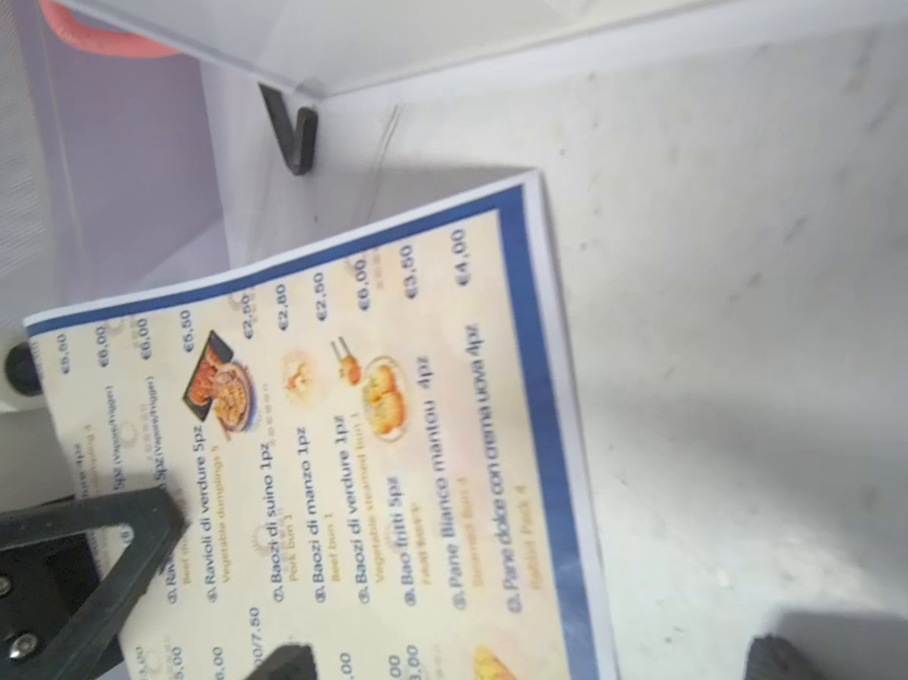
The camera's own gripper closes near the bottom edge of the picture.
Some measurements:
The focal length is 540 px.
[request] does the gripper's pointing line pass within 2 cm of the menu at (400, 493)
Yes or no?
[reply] No
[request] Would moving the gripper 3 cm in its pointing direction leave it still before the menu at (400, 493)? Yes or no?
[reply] Yes
